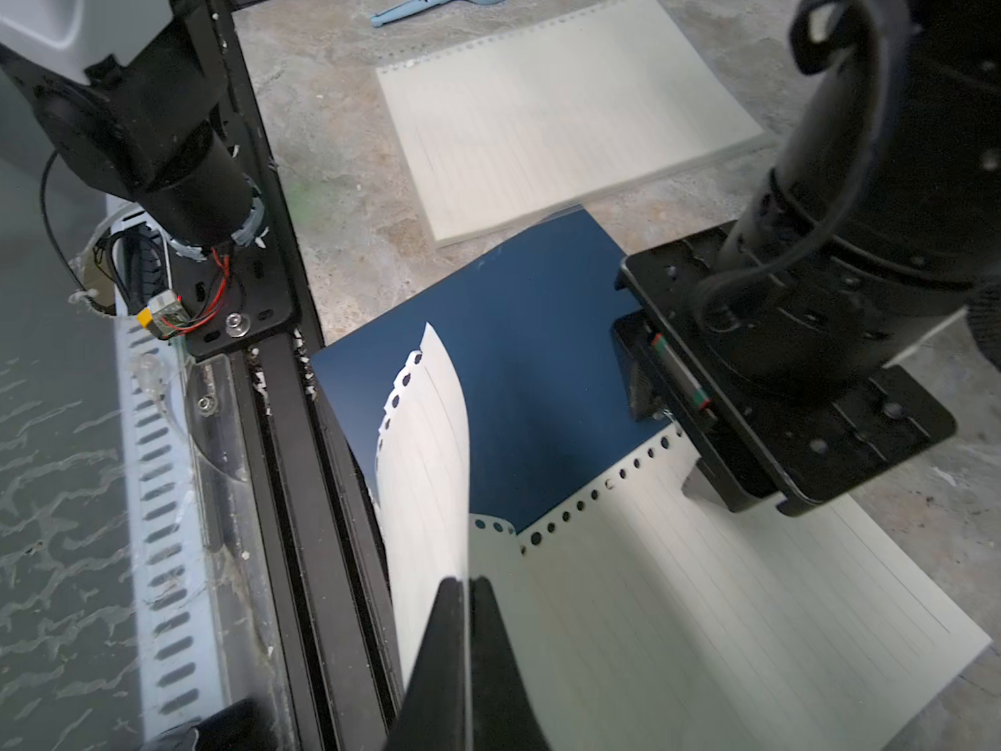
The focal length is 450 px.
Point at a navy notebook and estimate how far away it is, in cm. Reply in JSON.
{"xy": [532, 314], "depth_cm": 28.7}
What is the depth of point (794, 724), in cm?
20.2
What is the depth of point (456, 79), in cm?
38.3
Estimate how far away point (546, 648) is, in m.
0.216
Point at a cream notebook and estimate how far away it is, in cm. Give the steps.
Location: (559, 108)
Edge pixels: (405, 160), (705, 63)
Span in the image = √((705 − 405)² + (160 − 63)²) = 315 px
Actual span ≈ 27.0 cm
Distance = focal length × actual span ÷ span in the image = 450 × 27.0 ÷ 315 = 38.6 cm
